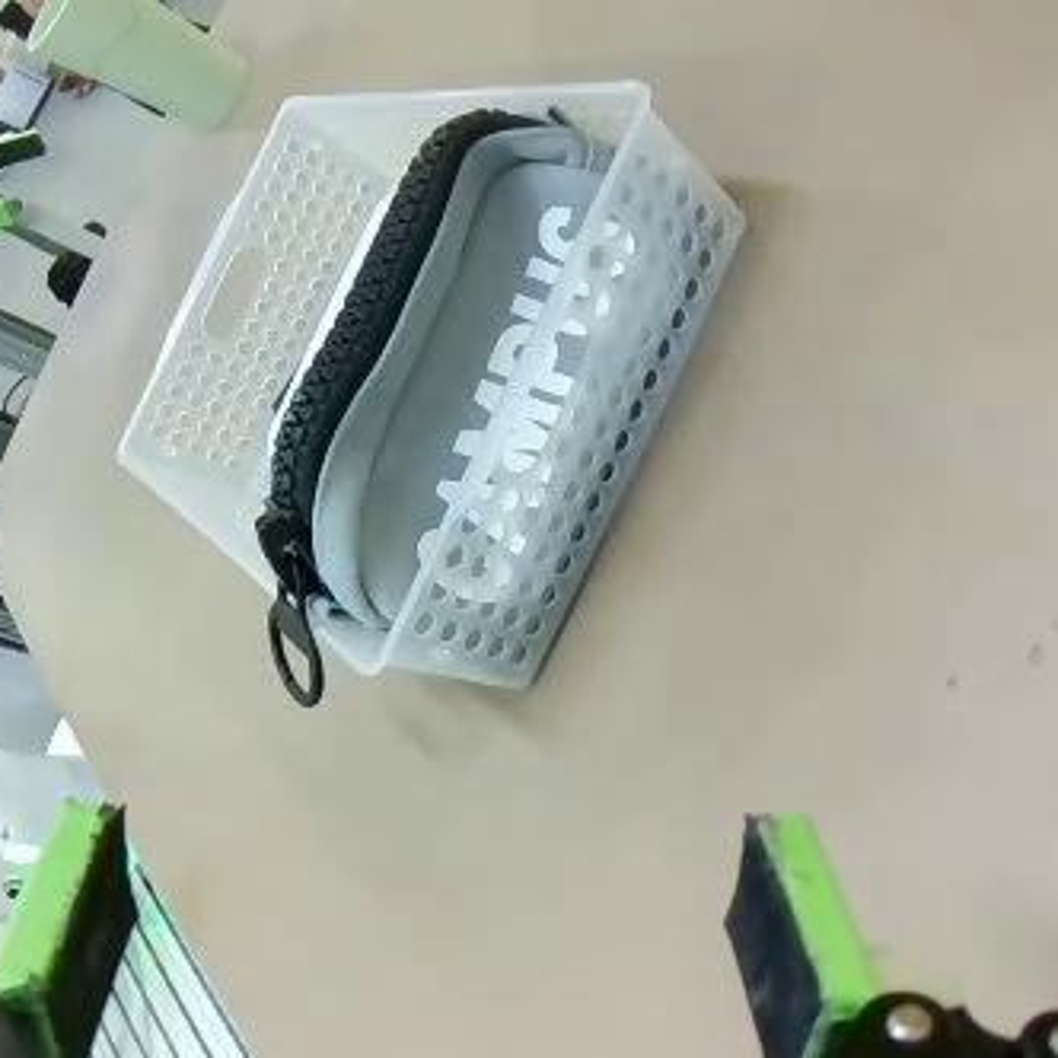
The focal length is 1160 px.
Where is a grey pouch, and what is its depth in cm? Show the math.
Location: (377, 409)
Opposite edges: (273, 654), (525, 118)
Apparent span = √((525 − 273)² + (654 − 118)²) = 592 px
Real span ≈ 21.6 cm
Depth = focal length × real span / apparent span = 1160 × 21.6 / 592 = 42.3 cm
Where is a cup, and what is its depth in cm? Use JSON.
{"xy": [100, 27], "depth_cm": 79.6}
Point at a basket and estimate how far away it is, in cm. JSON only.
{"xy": [619, 288], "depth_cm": 37.3}
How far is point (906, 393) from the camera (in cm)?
32.4
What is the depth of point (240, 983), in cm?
48.0
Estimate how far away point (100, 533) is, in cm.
77.6
